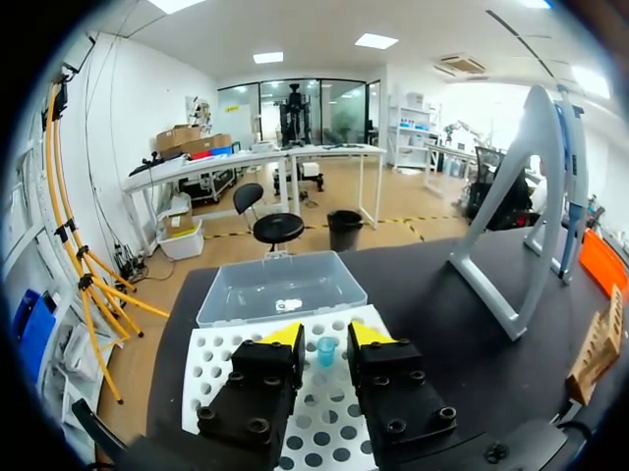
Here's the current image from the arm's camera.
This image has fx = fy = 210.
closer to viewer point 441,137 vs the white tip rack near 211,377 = the white tip rack near 211,377
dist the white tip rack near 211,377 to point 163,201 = 115.6 inches
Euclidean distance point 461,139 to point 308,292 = 151.3 inches
